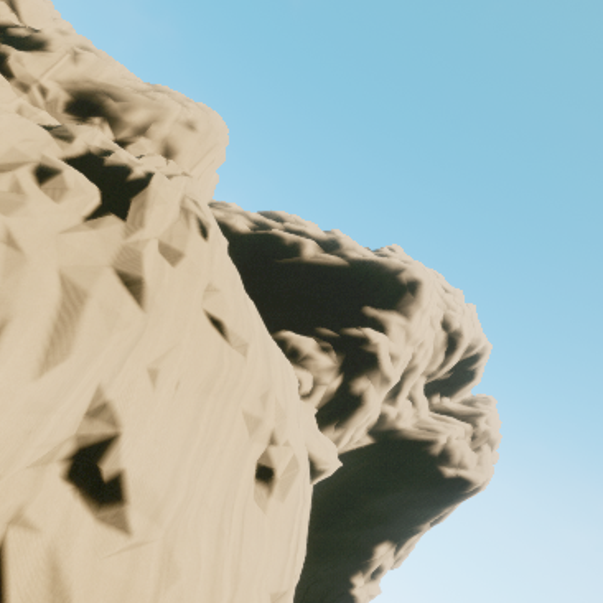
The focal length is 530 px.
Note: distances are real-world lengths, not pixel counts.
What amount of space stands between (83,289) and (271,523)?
27.1 feet

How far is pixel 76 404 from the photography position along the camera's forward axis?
897 centimetres

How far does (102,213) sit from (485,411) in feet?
124

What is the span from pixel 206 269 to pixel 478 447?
3483cm

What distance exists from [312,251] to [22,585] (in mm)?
26523

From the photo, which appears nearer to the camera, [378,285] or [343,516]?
[378,285]

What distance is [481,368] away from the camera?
4545 centimetres

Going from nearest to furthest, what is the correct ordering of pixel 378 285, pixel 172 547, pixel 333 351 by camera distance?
pixel 172 547
pixel 333 351
pixel 378 285

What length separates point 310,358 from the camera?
2887cm

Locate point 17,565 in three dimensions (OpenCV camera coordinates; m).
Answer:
(-4.48, 4.07, 8.49)

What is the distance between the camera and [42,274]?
932 cm

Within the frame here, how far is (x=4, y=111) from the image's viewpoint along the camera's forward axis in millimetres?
15109

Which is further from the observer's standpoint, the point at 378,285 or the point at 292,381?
the point at 378,285

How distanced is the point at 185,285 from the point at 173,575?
5.81m

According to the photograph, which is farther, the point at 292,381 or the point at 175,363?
the point at 292,381

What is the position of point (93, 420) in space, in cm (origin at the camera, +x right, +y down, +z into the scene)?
(-377, 209, 952)

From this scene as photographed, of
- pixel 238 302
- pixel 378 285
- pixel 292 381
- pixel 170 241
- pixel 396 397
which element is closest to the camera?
pixel 170 241

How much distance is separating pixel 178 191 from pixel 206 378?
628cm

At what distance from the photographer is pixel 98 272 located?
10.4 meters

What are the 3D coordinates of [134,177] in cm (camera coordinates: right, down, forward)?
(-484, -361, 1446)

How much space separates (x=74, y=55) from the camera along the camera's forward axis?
2204 centimetres

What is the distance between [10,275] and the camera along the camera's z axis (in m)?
8.82

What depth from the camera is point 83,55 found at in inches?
870
